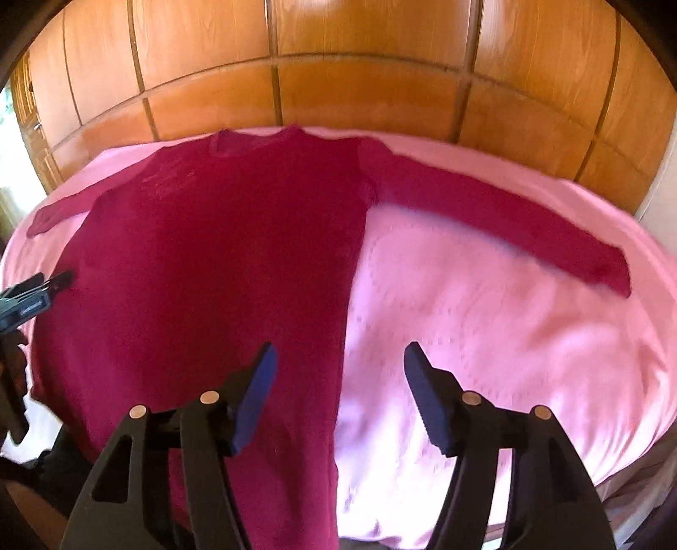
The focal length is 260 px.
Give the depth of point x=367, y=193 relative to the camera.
238 mm.
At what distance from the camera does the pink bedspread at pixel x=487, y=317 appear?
172 mm.
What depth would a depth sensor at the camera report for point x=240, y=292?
169 mm.
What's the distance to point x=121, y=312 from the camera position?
154 mm.
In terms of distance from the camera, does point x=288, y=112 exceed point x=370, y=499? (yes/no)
Yes.
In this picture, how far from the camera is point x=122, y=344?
137 mm.
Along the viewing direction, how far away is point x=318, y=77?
391 mm.
